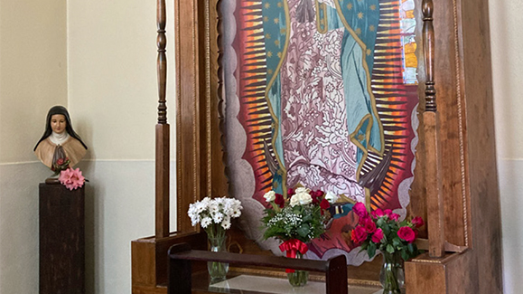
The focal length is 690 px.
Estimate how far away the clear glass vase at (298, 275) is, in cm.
348.0
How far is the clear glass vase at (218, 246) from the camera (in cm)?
373.8
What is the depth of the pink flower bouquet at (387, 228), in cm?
320.7
